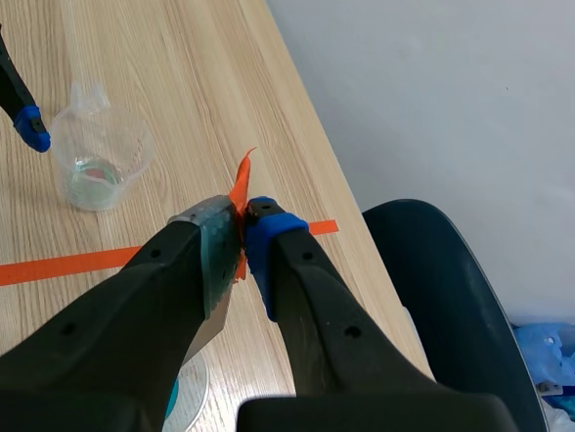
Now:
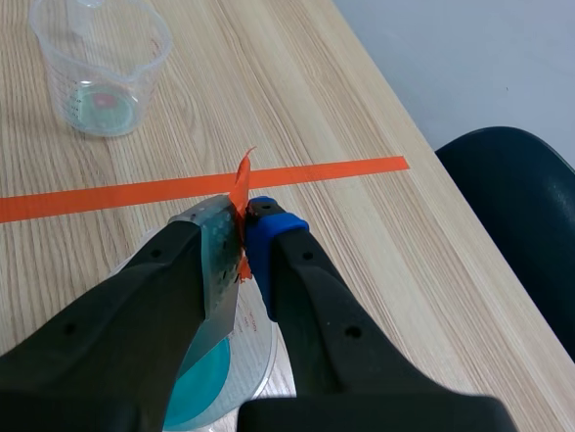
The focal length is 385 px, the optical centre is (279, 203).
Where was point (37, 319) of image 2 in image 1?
hidden
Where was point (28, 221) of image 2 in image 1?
[36, 282]
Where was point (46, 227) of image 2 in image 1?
[48, 286]
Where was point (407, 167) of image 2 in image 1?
[337, 229]
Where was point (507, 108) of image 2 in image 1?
[445, 157]
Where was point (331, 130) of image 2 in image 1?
[278, 198]
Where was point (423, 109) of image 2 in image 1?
[375, 148]
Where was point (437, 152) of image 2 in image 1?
[367, 212]
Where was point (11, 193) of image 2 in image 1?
[23, 259]
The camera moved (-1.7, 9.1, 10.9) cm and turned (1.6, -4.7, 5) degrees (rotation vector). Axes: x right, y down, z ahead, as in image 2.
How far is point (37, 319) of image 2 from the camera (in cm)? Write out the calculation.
In image 1: hidden, so can't triangulate
Depth ≈ 23.8 cm
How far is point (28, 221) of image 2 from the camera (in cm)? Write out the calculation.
In image 1: (36, 282)
Lens distortion: small
Without the rotation = (36, 282) rotated by (-1.6, 4.7, -5) degrees = (84, 308)
Shift in y = 308 - 221 = 87 px
Pixels from centre = 308 - 203 = 105 px
Depth = (focal length × move down - pixels from centre × move ahead) / shift = (385 × 9.1 - 105 × 10.9) / 87 = (3503.5 - 1144.5) / 87 = 2359 / 87 = 27.1 cm
